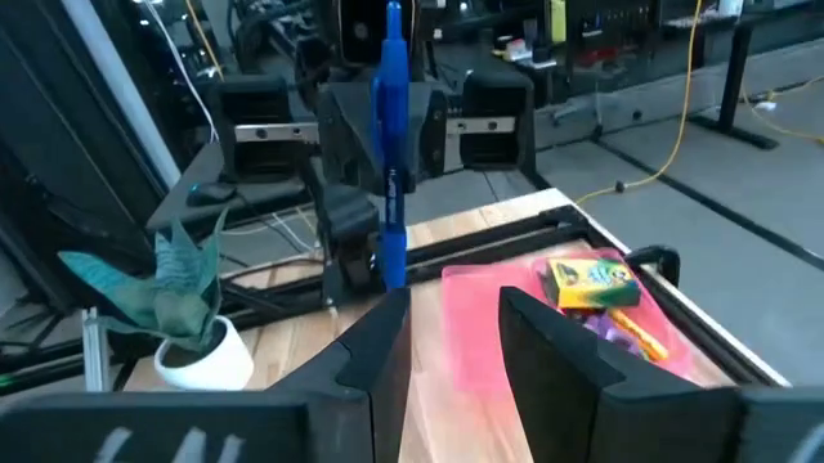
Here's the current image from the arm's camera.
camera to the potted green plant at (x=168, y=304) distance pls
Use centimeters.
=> around 44.1 cm
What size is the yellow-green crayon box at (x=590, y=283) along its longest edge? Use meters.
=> around 0.112 m
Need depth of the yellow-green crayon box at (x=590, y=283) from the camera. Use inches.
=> around 20.6 in
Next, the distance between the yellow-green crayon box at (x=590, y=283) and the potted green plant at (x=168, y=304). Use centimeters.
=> around 48.9 cm
